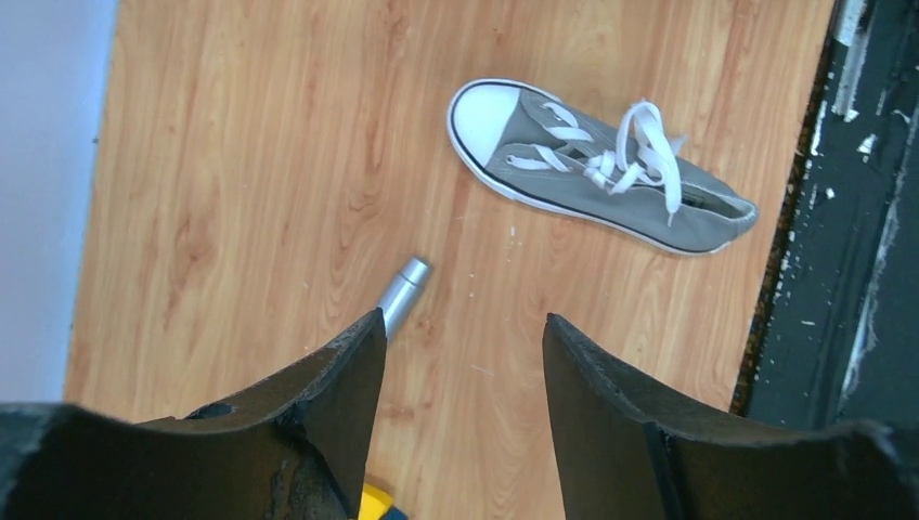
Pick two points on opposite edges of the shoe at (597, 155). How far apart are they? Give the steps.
Real span ≈ 24.6 cm
Edges: (449, 107), (757, 208)
Span in the image = √((757 − 449)² + (208 − 107)²) = 324 px
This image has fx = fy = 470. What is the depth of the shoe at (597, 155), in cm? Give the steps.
Distance = focal length × real span / span in the image = 470 × 24.6 / 324 = 35.7 cm
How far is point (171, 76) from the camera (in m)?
0.51
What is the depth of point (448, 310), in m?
0.45
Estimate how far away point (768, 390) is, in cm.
38.5
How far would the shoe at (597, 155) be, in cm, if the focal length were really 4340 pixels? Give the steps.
Distance = focal length × real span / span in the image = 4340 × 24.6 / 324 = 329.5 cm
